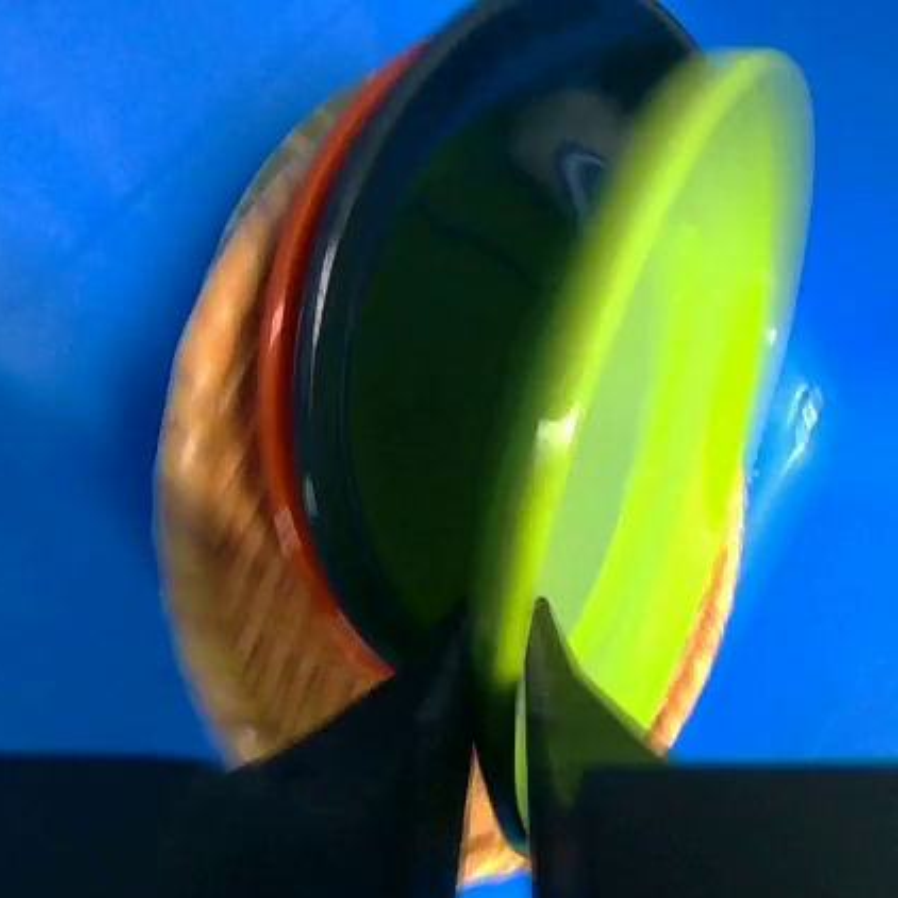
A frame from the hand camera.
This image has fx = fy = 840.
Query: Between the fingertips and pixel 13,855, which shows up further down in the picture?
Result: pixel 13,855
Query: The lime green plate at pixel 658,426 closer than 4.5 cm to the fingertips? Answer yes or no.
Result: no
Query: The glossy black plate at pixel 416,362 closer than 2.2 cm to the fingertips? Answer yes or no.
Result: no
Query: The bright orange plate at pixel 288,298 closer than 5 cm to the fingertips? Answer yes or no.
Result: no
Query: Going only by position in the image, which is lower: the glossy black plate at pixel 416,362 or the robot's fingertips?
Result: the robot's fingertips
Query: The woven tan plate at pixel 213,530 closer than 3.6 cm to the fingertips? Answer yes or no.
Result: no
